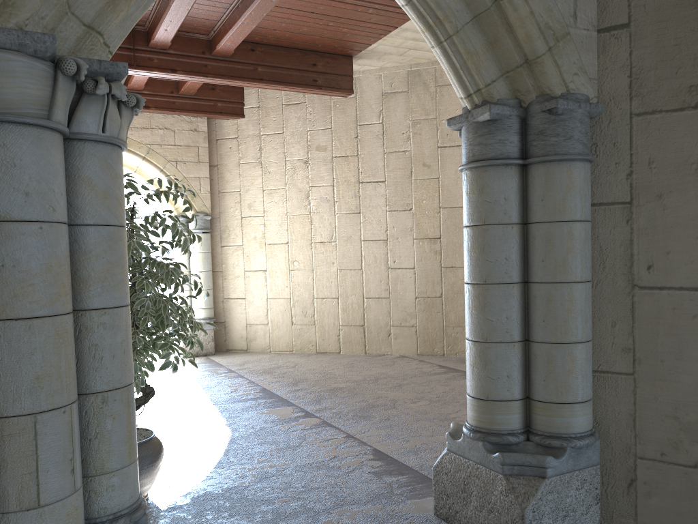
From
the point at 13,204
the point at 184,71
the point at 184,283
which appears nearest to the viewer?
the point at 13,204

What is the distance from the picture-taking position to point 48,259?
4.87 feet

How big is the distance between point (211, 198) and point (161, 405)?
348 centimetres

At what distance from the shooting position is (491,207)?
2.35 m

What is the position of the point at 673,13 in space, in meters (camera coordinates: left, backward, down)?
(-1.21, -2.25, -1.03)

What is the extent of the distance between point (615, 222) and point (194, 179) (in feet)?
19.3

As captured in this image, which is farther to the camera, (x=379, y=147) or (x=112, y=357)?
(x=379, y=147)

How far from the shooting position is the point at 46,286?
1.48 metres

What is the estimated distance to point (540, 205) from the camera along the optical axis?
2312mm

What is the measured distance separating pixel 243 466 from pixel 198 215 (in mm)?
4561

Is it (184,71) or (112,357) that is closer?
(112,357)

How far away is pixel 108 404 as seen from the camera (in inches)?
66.8

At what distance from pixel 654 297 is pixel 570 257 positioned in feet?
1.26

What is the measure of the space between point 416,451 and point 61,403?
2488 millimetres

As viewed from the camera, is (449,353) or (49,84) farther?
(449,353)

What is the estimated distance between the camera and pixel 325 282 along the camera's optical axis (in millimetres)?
7338

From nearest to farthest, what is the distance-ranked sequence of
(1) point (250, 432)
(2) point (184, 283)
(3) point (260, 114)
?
(2) point (184, 283)
(1) point (250, 432)
(3) point (260, 114)

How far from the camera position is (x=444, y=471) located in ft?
8.67

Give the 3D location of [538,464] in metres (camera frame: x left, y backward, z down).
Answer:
(-0.71, -2.27, 0.65)

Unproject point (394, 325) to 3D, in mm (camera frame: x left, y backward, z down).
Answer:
(-534, -7116, 419)

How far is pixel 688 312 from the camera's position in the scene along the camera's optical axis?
228cm

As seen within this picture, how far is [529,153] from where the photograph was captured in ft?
7.67

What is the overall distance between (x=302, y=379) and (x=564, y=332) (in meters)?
3.88
